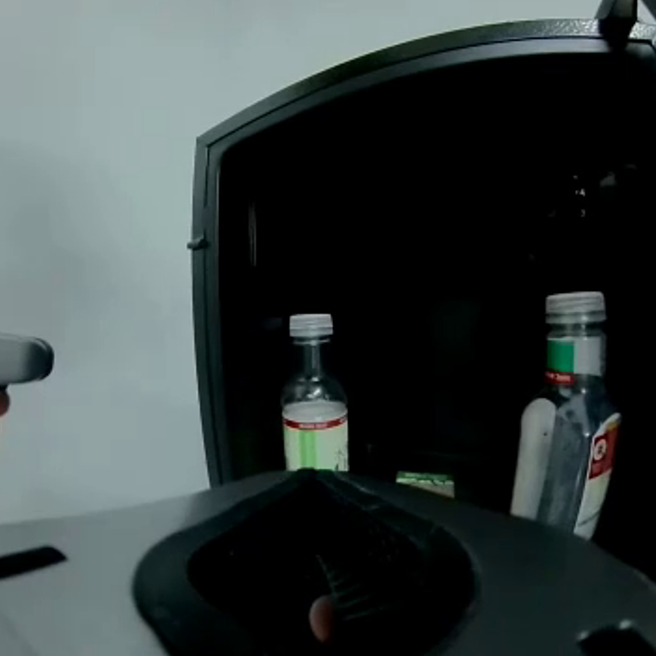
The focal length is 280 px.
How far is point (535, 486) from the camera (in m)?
0.155
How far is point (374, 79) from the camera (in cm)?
14.7
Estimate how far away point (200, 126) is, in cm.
60.1
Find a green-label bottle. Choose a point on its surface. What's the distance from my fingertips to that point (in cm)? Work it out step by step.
Where the fingertips would meet: at (300, 467), depth ≈ 10.7 cm
Green-label bottle: at (314, 400), depth ≈ 24.4 cm
Ahead = object depth - fingertip depth = 24.4 - 10.7 = 13.7 cm
Right of the fingertips ≈ 0.4 cm
Down from the fingertips ≈ 0.5 cm
Straight-line distance = √(ahead² + right² + down²) = √(13.7² + 0.4² + 0.5²) = 13.7 cm
